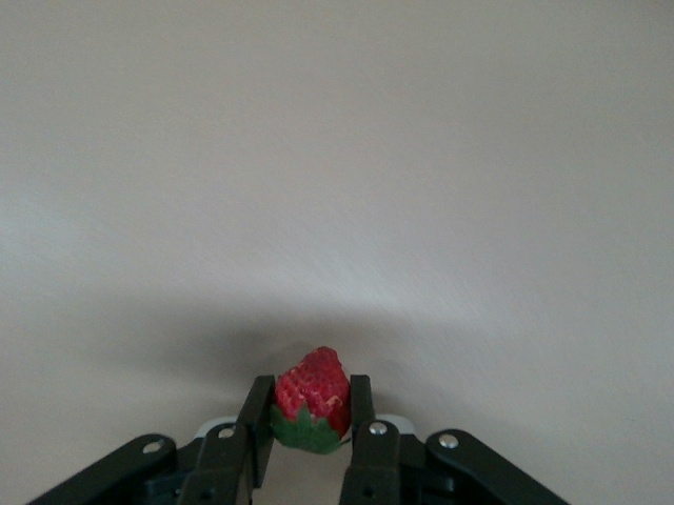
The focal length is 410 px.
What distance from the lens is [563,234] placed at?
0.19 meters

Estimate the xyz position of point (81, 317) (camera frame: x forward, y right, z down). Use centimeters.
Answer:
(18.9, -12.1, 3.0)

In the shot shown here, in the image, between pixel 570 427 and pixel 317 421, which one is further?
pixel 570 427

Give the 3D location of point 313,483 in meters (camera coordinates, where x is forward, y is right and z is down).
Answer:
(0.176, -0.011, 0.100)

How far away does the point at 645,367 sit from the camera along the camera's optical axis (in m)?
0.18

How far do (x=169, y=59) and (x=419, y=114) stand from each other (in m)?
0.14

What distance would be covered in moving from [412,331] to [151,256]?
128 mm

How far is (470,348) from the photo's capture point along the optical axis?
185mm

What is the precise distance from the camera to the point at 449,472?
0.330 feet

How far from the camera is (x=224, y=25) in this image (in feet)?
0.71

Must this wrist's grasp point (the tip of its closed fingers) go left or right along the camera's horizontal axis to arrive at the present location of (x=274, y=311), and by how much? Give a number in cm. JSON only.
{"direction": "left", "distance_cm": 1.9}

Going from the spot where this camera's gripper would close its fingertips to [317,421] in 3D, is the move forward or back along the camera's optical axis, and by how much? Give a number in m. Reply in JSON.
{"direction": "back", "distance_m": 0.029}

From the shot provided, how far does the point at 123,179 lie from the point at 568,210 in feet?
0.72

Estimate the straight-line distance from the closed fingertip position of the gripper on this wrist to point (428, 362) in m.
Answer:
0.06

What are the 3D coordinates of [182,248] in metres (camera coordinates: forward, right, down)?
(0.195, -0.075, -0.003)

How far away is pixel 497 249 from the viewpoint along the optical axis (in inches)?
7.59

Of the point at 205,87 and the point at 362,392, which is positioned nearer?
the point at 362,392

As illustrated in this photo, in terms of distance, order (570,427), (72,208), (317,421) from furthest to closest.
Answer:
1. (72,208)
2. (570,427)
3. (317,421)

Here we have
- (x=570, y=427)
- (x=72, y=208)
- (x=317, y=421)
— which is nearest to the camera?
(x=317, y=421)

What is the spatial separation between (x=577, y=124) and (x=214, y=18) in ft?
0.65

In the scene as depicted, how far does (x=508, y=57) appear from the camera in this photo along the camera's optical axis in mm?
212

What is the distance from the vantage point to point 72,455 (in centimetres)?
17.8

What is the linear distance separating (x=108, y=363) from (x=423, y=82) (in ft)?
0.67

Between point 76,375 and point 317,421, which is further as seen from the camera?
point 76,375

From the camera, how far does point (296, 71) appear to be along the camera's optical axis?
0.696 feet

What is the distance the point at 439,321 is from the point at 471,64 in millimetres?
134

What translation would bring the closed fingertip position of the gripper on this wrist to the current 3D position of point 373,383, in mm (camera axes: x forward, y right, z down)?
(19, 26, -2)
